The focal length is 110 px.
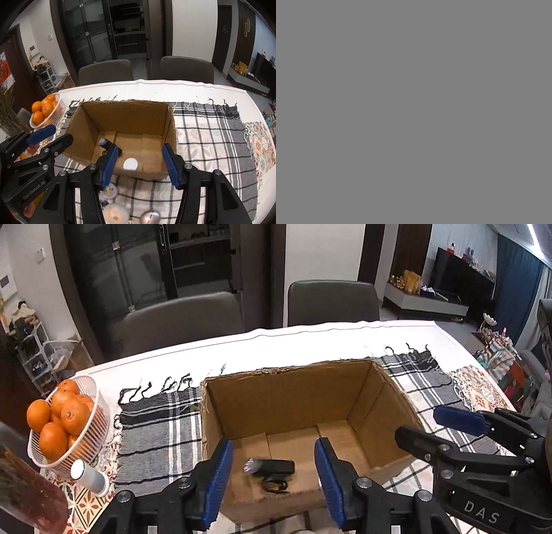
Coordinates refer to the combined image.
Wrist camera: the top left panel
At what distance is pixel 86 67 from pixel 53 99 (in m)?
0.29

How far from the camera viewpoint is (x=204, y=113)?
38.6cm

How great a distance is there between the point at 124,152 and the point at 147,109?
15.8 centimetres

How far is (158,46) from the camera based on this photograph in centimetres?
122.0

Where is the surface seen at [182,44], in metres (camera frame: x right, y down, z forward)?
(0.516, -0.899, 0.984)

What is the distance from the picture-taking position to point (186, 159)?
283 mm

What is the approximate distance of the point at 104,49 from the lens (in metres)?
1.20

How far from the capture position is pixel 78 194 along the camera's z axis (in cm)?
22.9

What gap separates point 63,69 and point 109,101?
5.707 feet

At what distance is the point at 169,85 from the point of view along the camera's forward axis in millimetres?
523

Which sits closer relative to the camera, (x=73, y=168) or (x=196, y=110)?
(x=73, y=168)

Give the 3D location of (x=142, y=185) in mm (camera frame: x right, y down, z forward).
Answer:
(8, 184, 253)

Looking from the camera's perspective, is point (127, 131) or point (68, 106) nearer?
point (127, 131)

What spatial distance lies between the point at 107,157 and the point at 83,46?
5.575 ft

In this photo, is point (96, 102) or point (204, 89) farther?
point (204, 89)

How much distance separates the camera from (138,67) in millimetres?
2256

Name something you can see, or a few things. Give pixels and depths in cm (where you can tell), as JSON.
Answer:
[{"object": "black flashlight", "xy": [108, 144]}, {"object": "small white-capped jar", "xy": [130, 164]}, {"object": "open cardboard box", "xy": [124, 115], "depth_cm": 27.4}, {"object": "white disc", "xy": [115, 215]}]

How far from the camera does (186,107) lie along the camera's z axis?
40.7 cm
